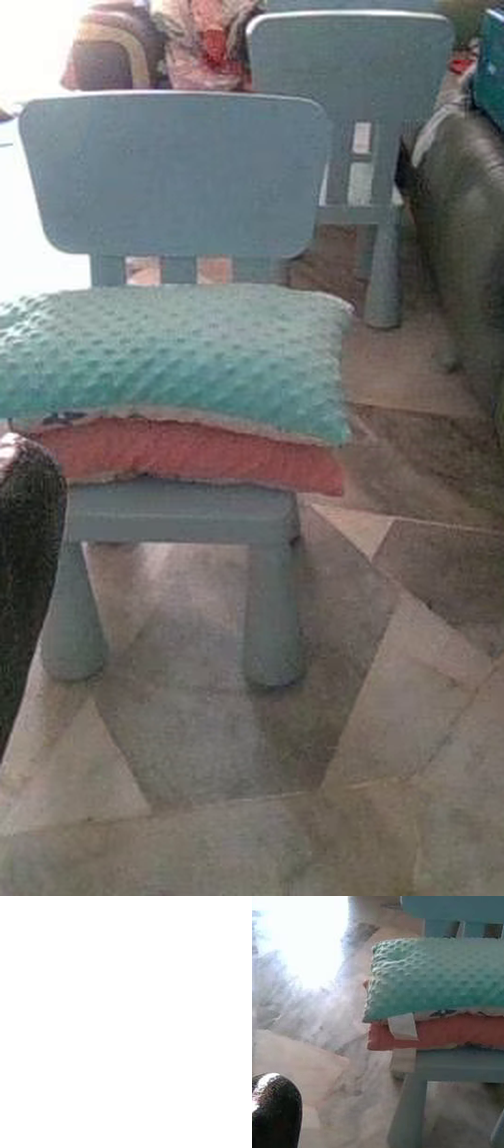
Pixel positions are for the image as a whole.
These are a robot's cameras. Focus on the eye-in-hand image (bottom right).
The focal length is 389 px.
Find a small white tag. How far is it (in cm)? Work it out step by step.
Position in the image: (402, 1027)
Edge pixels: (400, 1015), (404, 1039)
Span in the image = √((404 - 400)² + (1039 - 1015)²) = 24 px
Physical span ≈ 4.6 cm
Distance = focal length · physical span / span in the image = 389 · 4.6 / 24 = 74.6 cm
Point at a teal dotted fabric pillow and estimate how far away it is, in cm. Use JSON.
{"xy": [480, 982], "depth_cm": 71.8}
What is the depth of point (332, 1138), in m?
1.014
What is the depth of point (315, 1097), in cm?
110.9
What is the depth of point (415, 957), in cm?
77.2
